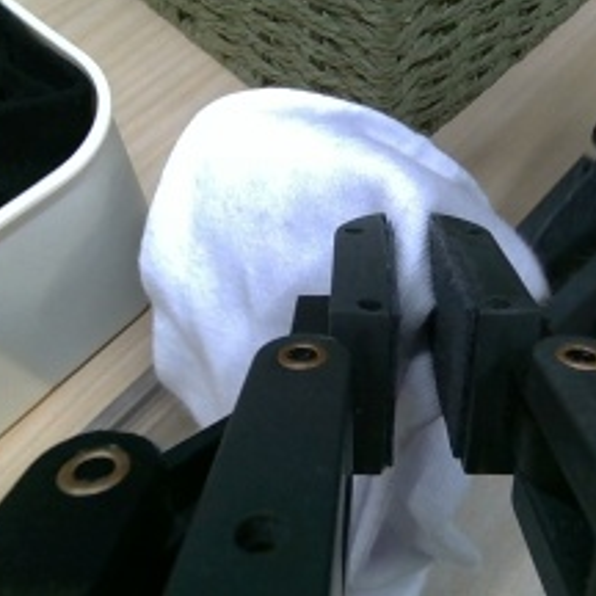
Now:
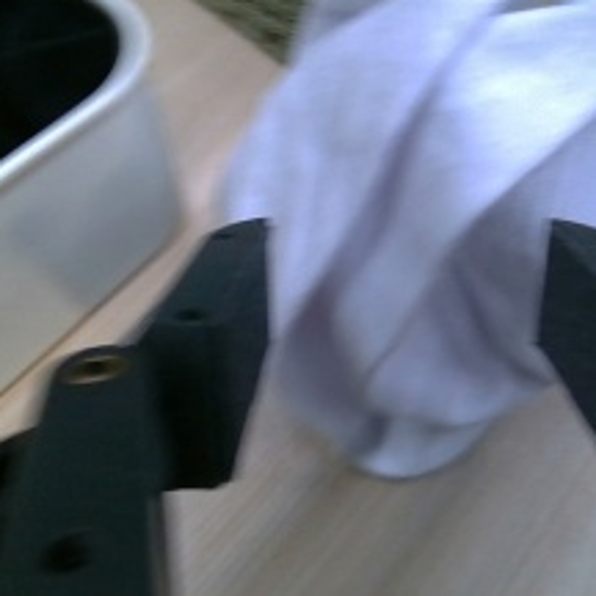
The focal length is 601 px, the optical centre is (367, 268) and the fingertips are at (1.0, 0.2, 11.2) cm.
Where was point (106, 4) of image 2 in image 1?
[81, 62]
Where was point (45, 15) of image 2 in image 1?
[18, 70]
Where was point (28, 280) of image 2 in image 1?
out of view
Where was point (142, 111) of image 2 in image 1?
[114, 179]
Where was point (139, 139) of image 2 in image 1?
[107, 211]
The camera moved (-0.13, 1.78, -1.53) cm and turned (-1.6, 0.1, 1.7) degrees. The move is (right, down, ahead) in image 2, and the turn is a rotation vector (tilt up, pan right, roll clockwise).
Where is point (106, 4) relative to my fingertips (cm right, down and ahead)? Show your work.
Same point in image 1: (81, 62)
Lens distortion: small
With the camera's turn undone = (81, 62) rotated by (1.6, -0.1, -1.7) degrees = (71, 52)
Parallax in y = 52 - 4 = 48 px
Pixels from centre = 52 - 268 = -216 px
Depth = (focal length · move down - pixels from centre · move ahead) / parallax = (601 · 1.78 - (-216) · (-1.53)) / 48 = (1069.78 - 330.48) / 48 = 739.3 / 48 = 15.4 cm
Right of the camera = (x - centre x) · depth / focal length = (106 - 367) · 15.4 / 601 = -6.7 cm
Down from the camera = (y - centre y) · depth / focal length = (4 - 268) · 15.4 / 601 = -6.8 cm
From the fingertips = (right, down, depth) - fingertips = (-6.7, -6.8, 15.4) - (1.0, 0.2, 11.2) = (-7.7, -7.0, 4.2) cm
If I closed now, would that point be between the fingertips? no
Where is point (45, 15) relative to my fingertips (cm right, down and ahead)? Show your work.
Same point in image 1: (18, 70)
Lens distortion: small
With the camera's turn undone = (18, 70) rotated by (1.6, -0.1, -1.7) degrees = (7, 62)
Parallax in y = 62 - 15 = 47 px
Pixels from centre = 62 - 268 = -206 px
Depth = (focal length · move down - pixels from centre · move ahead) / parallax = (601 · 1.78 - (-206) · (-1.53)) / 47 = (1069.78 - 315.18) / 47 = 754.6 / 47 = 16.1 cm
Right of the camera = (x - centre x) · depth / focal length = (45 - 367) · 16.1 / 601 = -8.6 cm
Down from the camera = (y - centre y) · depth / focal length = (15 - 268) · 16.1 / 601 = -6.8 cm
From the fingertips = (right, down, depth) - fingertips = (-8.6, -6.8, 16.1) - (1.0, 0.2, 11.2) = (-9.6, -7.0, 4.9) cm
If I closed now, would that point be between the fingertips? no
